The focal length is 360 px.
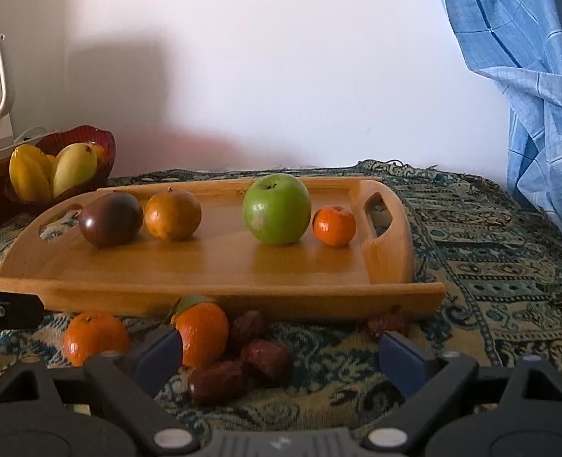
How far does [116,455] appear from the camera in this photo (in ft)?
0.156

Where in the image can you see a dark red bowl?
[89,137]

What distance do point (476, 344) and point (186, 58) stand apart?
2.328 ft

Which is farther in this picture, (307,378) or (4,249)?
(4,249)

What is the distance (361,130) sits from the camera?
2.277 ft

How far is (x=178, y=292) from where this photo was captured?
0.737 ft

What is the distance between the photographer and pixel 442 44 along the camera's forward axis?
0.601m

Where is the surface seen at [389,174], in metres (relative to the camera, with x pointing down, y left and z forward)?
(-0.090, -0.180, 0.589)

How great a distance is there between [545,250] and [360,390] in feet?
0.927

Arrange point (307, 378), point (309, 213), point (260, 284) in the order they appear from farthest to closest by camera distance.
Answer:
1. point (309, 213)
2. point (260, 284)
3. point (307, 378)

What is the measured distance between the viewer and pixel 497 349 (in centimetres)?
19.2

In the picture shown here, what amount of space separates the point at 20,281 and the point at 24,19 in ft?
2.736

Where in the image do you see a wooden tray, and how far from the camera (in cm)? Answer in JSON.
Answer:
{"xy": [188, 270], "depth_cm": 28.8}

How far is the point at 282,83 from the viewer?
26.75 inches

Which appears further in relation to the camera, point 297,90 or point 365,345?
point 297,90

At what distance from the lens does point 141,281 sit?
0.276m

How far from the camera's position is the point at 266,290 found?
221 mm

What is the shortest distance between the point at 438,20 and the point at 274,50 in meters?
0.327

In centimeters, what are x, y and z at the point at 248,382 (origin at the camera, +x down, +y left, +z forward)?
(8.1, 1.7, 18.3)
